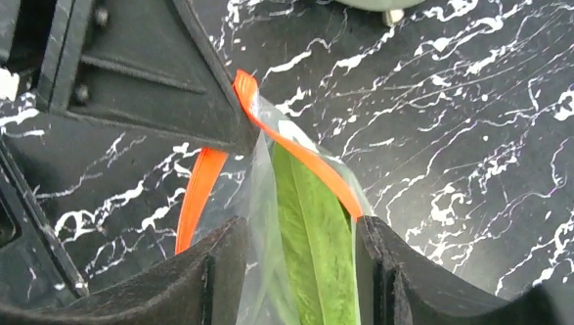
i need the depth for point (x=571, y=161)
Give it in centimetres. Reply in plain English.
The depth of point (x=571, y=161) is 43.4 centimetres.
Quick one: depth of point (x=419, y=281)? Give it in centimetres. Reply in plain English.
In this image, the depth of point (x=419, y=281) is roughly 8.2 centimetres.
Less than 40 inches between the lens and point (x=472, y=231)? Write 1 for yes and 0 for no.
1
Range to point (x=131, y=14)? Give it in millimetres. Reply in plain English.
In this image, the depth of point (x=131, y=14) is roughly 166 millimetres.
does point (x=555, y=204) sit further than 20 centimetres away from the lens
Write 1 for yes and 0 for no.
1
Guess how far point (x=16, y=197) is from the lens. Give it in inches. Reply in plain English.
Looking through the camera, point (x=16, y=197) is about 16.7 inches away.
